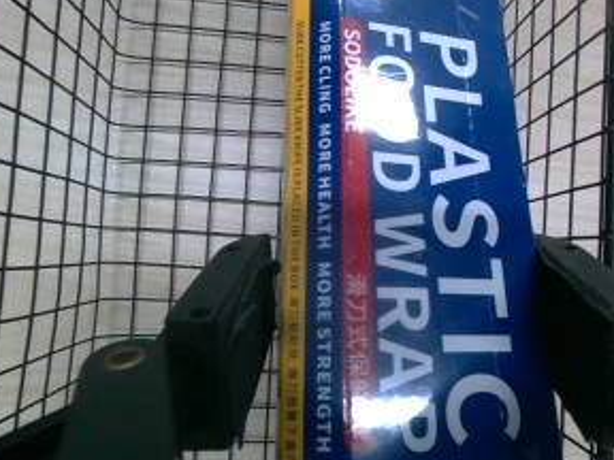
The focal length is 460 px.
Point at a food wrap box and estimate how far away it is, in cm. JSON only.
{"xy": [418, 407], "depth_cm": 6.7}
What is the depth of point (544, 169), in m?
0.193
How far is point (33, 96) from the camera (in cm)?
17.1
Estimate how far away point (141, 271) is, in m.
0.173
